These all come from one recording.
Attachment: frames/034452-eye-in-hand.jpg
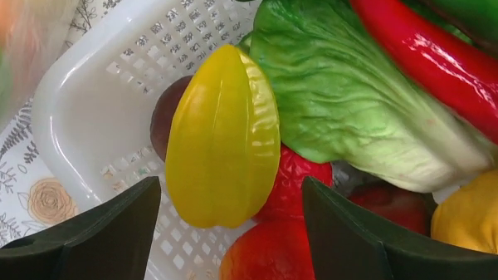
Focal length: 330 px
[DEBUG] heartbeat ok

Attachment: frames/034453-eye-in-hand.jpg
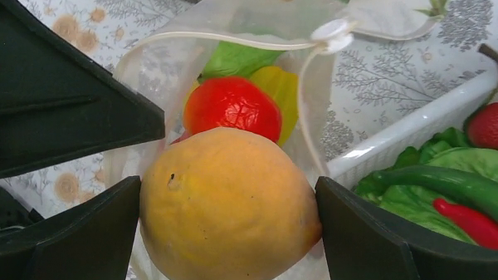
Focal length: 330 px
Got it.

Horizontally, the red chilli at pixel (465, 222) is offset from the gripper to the right.
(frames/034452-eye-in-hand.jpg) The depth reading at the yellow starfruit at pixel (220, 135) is 15.5 cm.
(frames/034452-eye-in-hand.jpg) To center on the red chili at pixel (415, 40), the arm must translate right.
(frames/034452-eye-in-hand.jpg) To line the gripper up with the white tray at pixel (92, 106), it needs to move 7.3 cm to the left.
